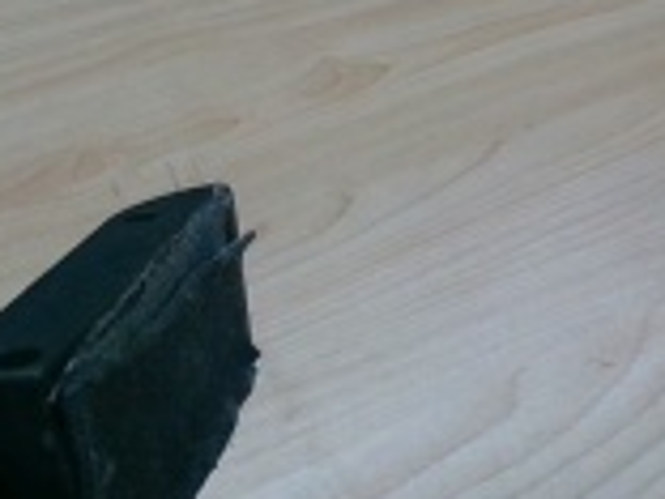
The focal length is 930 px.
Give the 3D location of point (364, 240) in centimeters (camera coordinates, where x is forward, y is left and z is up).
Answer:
(33.1, -1.2, 0.3)

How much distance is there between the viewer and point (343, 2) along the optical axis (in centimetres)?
42.4

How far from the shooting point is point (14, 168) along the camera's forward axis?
1.196ft

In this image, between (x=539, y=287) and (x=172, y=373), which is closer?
(x=172, y=373)

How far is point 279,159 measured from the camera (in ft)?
1.181

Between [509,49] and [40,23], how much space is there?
0.198 meters

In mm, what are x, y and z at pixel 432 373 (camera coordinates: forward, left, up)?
(292, -32, -39)

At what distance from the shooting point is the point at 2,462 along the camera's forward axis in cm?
7.5

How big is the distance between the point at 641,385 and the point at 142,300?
230 mm

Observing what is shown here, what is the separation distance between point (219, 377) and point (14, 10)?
14.50 inches

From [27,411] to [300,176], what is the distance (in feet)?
0.929

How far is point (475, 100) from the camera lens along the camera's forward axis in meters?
0.376

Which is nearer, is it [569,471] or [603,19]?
[569,471]

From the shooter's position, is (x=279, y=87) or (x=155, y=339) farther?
(x=279, y=87)

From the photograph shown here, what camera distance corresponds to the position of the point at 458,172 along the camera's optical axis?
0.350 m

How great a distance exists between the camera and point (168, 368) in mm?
88

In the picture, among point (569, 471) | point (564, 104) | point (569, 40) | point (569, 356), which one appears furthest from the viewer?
point (569, 40)

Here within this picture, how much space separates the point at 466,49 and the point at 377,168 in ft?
0.272

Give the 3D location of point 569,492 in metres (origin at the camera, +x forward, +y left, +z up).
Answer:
(0.261, -0.069, -0.071)

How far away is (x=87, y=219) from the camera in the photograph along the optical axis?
345 millimetres

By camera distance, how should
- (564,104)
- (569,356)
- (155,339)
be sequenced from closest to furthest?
(155,339) < (569,356) < (564,104)

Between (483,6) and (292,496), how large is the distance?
0.248 meters

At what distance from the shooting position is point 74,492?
0.075 m
